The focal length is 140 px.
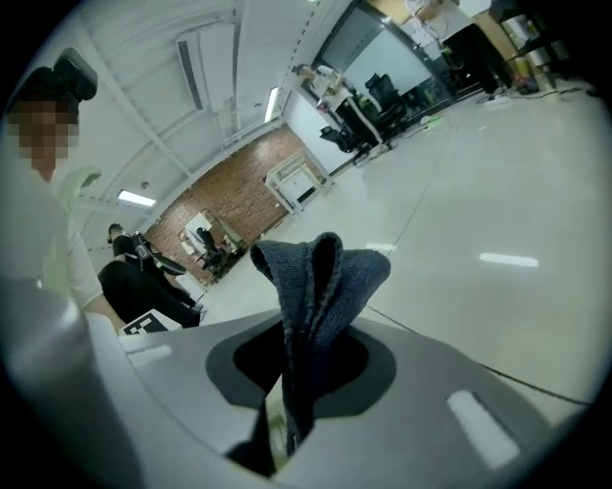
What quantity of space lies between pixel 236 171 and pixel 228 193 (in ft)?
2.256

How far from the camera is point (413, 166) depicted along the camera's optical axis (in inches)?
22.27

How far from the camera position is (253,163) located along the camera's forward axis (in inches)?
147.96

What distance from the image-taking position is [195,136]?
7.486ft

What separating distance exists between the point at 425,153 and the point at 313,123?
4.021 m

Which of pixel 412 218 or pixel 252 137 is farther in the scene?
pixel 252 137

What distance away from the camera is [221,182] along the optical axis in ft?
11.278

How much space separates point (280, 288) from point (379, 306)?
22.3 cm

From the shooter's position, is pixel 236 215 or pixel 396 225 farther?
pixel 236 215

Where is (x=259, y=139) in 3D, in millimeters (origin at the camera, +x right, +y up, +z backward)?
(-1441, 3049, -3808)

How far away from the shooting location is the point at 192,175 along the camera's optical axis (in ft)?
10.191

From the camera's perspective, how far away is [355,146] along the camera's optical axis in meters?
2.345

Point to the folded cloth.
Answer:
(321, 276)

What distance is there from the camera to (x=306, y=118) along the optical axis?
3.449 meters

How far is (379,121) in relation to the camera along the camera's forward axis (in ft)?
5.506

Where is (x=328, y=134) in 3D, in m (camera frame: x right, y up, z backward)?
(0.437, 2.111, -2.512)

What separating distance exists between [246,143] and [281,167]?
2.848 m

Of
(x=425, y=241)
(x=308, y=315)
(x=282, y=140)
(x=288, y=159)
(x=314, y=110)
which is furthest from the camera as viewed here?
(x=282, y=140)
